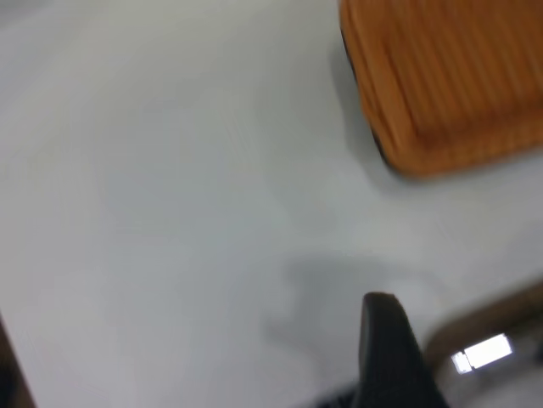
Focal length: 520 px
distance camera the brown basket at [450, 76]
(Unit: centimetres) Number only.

52.1

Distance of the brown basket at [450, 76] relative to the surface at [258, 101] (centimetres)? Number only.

20.0

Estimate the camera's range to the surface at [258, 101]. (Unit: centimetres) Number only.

57.2

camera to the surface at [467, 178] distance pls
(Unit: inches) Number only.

21.0

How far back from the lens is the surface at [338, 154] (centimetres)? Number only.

55.2

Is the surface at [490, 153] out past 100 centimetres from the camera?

No

